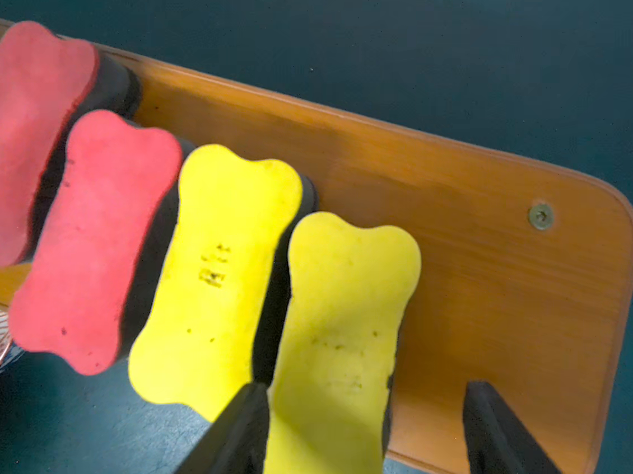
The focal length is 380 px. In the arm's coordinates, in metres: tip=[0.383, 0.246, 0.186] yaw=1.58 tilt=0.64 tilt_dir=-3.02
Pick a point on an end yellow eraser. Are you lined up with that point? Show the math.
End yellow eraser: at (343, 322)
Going straight down, the gripper lands at: (370, 409)
Error right in the image ≈ -0.008 m
Error up in the image ≈ 0.021 m
Image right, in the arm's axes = (cos(yaw), sin(yaw)) = (cos(1.58), sin(1.58)) = (-0.009, 1.000)
Image up, in the arm's axes = (-sin(yaw), cos(yaw)) = (-1.000, -0.009)
Move = error right * image right + error up * image up = -0.008 * (-0.009, 1.000) + 0.021 * (-1.000, -0.009) = (-0.021, -0.008) m
New position = tip + move = (0.383, 0.246) + (-0.021, -0.008) = (0.362, 0.238) m
Distance to move = sqrt((-0.021)^2 + (-0.008)^2) = 0.022 m
Lined up (within 0.02 m)? 0.022 >= 0.02, so no
